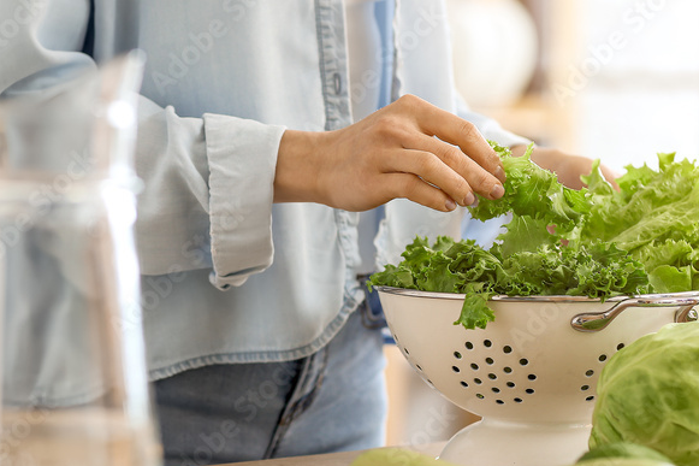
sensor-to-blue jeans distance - 1.6 meters.
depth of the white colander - 1.3 meters.
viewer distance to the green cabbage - 1.2 meters.
